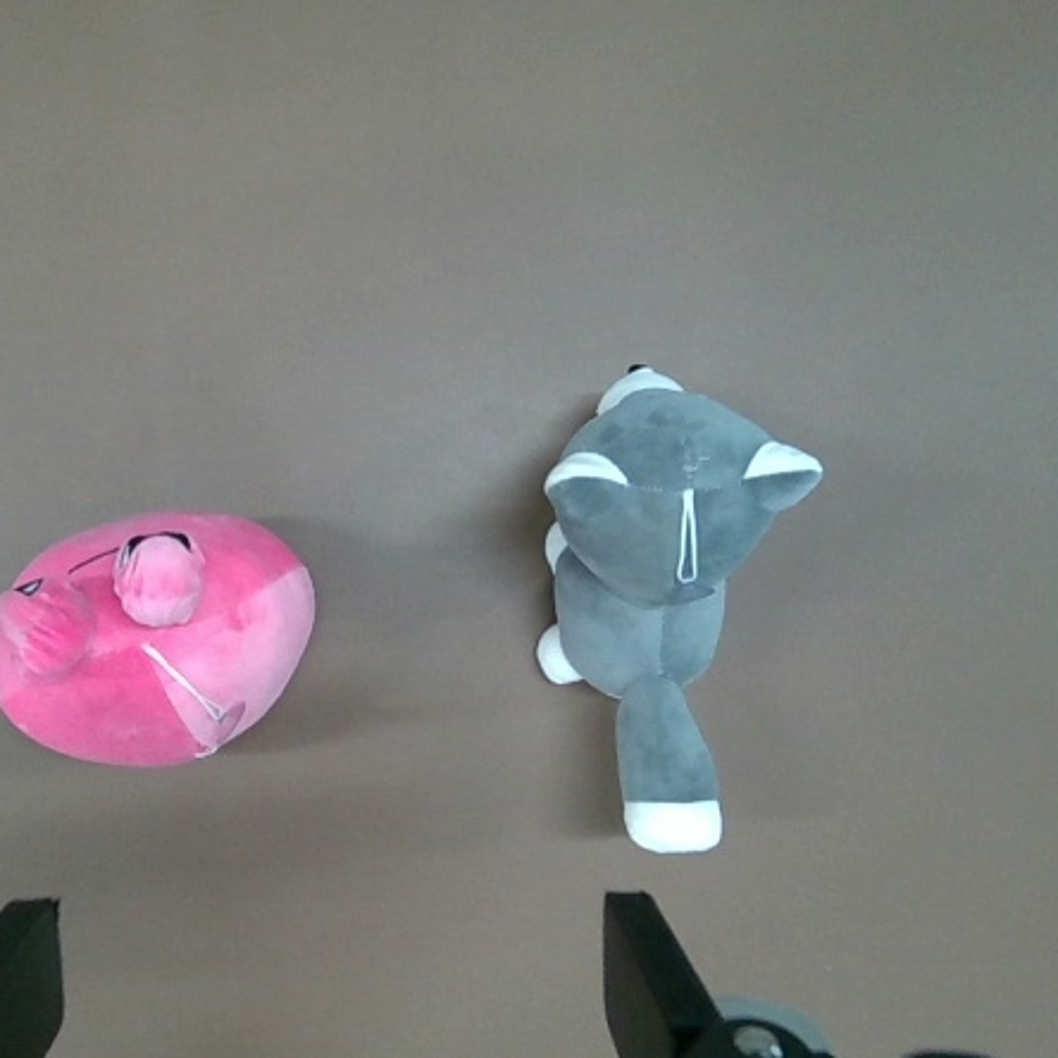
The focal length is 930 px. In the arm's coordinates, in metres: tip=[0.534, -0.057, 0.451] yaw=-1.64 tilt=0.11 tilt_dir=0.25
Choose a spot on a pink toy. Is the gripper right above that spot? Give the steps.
Pink toy: pixel (153, 632)
Spot straight below the gripper: (395, 655)
Offset right in the picture ≈ -0.119 m
Offset up in the picture ≈ 0.028 m
Picture right, in the arm's axes = (cos(yaw), sin(yaw)) = (cos(-1.64), sin(-1.64)) = (-0.069, -0.998)
Picture up, in the arm's axes = (-sin(yaw), cos(yaw)) = (0.998, -0.069)
Move = offset right × picture right + offset up × picture up = -0.119 × (-0.069, -0.998) + 0.028 × (0.998, -0.069) = (0.036, 0.117) m
Target = tip + move = (0.534, -0.057) + (0.036, 0.117) = (0.570, 0.060) m
Length of the move = √(0.036² + 0.117²) = 0.122 m
Lined up (within 0.02 m)? 0.122 ≥ 0.02, so no
